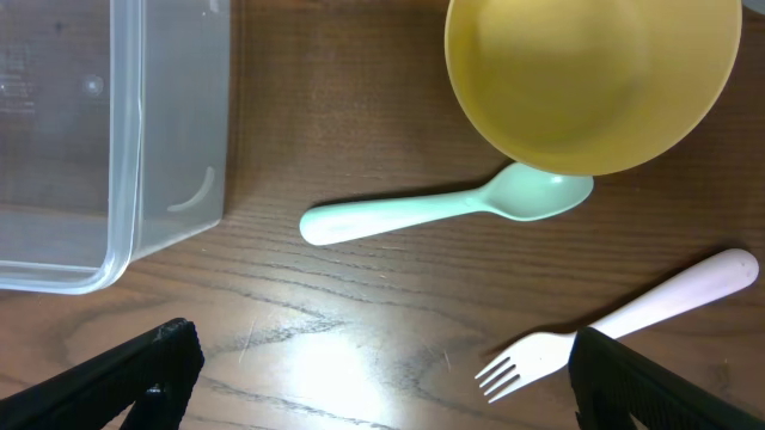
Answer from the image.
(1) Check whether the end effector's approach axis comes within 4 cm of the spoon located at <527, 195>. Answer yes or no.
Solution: No
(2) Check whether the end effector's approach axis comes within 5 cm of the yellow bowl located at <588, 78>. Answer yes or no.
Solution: No
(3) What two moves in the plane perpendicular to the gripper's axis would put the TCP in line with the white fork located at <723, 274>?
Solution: Right 18 cm and down 4 cm
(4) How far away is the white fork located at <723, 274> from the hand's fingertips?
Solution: 21 cm
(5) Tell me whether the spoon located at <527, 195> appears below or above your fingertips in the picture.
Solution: Above
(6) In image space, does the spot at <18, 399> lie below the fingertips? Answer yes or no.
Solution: Yes
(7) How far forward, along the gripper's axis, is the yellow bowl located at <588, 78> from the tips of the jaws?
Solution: 15 cm
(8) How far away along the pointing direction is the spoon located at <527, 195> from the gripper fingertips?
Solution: 12 cm
